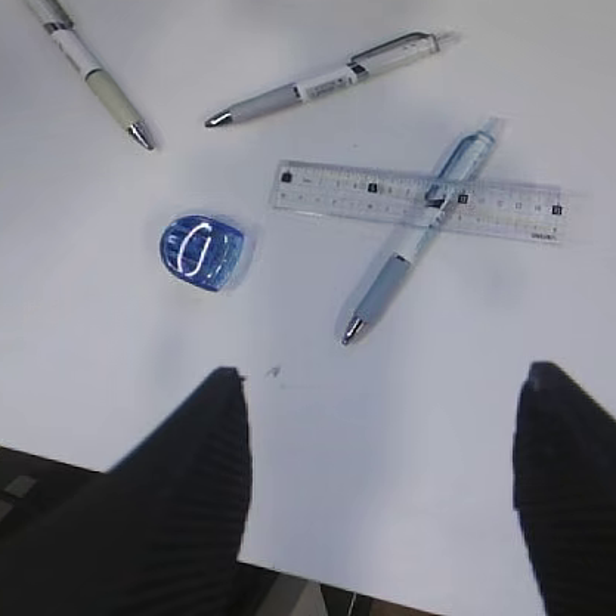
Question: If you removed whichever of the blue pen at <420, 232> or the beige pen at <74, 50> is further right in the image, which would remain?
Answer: the beige pen

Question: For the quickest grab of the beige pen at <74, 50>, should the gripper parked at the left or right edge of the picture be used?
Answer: left

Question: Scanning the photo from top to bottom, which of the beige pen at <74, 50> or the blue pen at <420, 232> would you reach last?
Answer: the blue pen

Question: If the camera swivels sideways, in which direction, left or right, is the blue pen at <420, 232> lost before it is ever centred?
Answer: left

